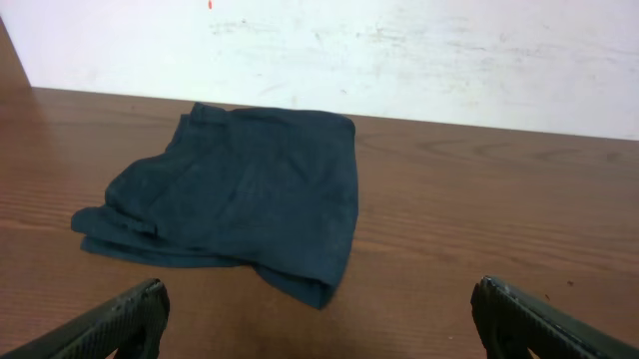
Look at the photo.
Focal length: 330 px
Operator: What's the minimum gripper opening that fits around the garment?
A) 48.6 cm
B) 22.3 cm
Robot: B) 22.3 cm
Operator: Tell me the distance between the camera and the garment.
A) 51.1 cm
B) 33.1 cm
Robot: B) 33.1 cm
